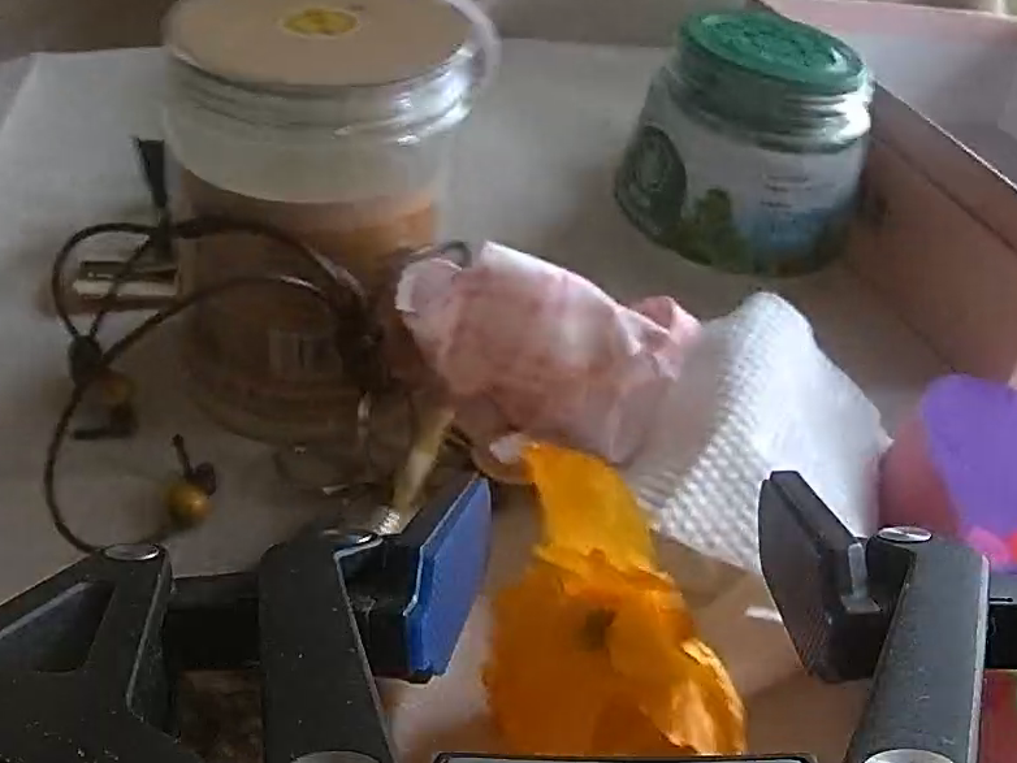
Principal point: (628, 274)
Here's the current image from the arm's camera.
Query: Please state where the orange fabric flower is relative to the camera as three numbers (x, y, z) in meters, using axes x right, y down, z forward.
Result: -0.002, 0.059, 0.144
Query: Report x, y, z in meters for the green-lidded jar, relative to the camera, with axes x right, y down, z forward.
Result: 0.039, -0.034, 0.299
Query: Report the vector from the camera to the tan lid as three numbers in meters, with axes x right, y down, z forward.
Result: -0.070, -0.052, 0.210
